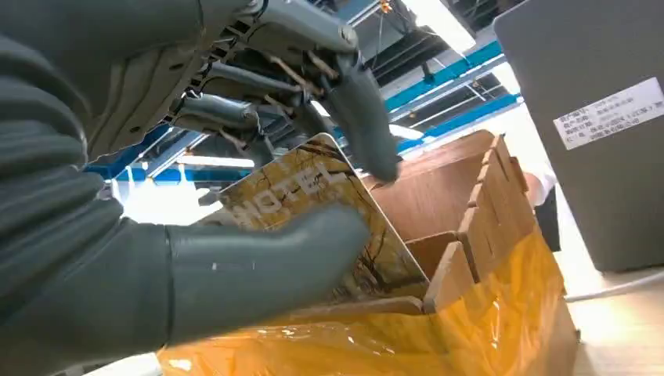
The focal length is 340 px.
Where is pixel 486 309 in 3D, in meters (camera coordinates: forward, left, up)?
(0.116, -0.053, -0.041)

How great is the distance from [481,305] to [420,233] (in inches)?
5.07

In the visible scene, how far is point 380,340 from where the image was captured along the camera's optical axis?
105 millimetres

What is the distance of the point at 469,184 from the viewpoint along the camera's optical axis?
0.22 meters

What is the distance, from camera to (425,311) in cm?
9.6

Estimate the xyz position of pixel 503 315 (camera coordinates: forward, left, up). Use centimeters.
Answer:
(12.3, -6.3, -4.6)

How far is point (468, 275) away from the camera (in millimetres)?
116

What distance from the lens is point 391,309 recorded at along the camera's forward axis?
0.331 ft

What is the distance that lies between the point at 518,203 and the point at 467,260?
0.10 m

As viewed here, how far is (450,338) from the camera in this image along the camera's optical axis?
94 mm

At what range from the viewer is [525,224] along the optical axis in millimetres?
191

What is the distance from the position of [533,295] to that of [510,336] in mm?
46

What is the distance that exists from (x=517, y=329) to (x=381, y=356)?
0.195 ft

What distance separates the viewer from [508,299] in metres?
0.13
